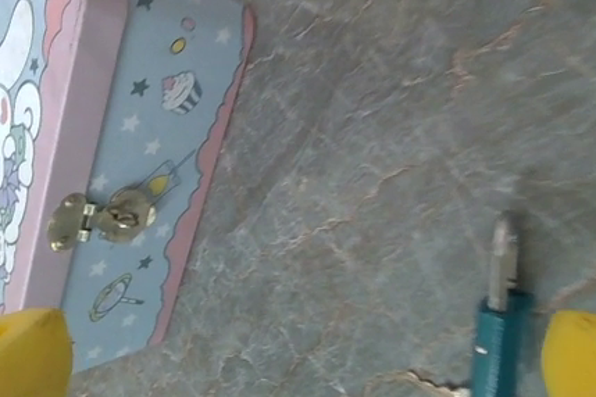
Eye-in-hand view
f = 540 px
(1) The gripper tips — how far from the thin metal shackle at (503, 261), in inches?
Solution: 2.9
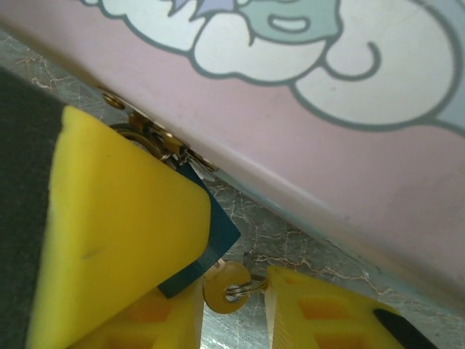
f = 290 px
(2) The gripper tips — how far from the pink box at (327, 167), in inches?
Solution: 2.6
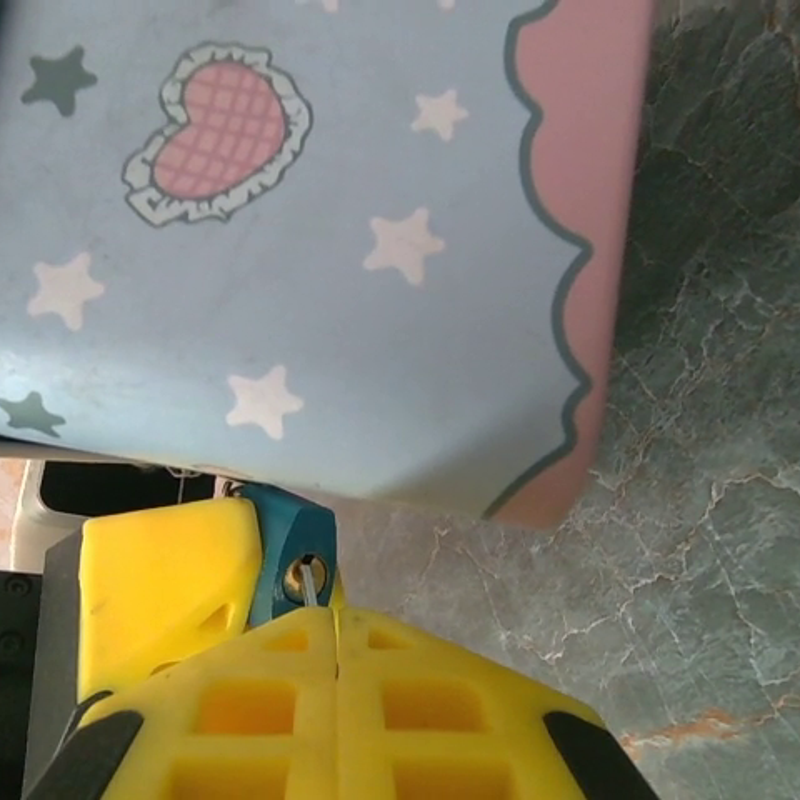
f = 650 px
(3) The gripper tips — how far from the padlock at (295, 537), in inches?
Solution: 0.9
